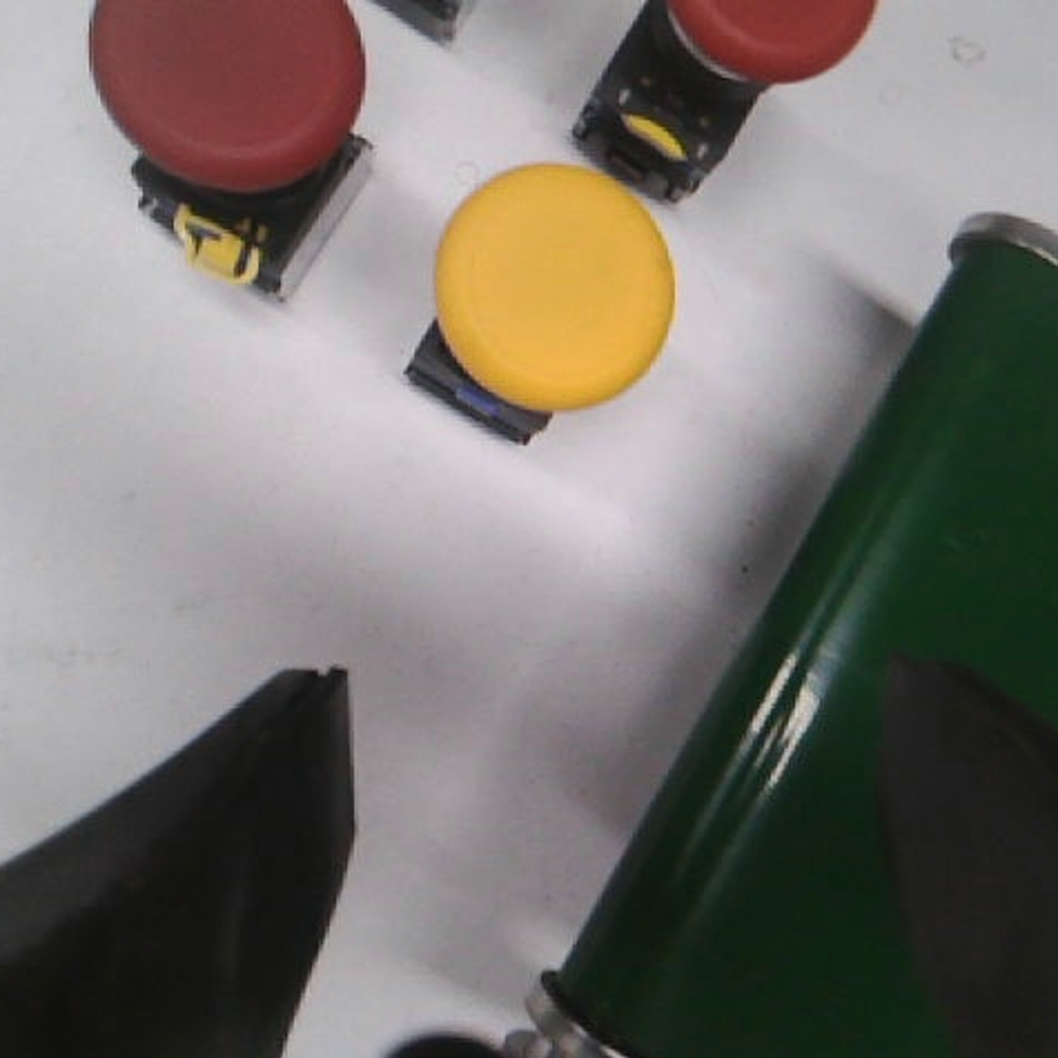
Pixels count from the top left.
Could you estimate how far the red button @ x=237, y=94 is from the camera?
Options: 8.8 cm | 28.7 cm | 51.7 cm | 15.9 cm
15.9 cm
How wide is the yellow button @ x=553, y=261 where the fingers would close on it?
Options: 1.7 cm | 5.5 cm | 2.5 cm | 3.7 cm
3.7 cm
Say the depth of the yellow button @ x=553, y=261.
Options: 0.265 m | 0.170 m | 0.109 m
0.170 m
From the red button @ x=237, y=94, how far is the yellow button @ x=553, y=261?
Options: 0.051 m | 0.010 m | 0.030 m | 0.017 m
0.051 m
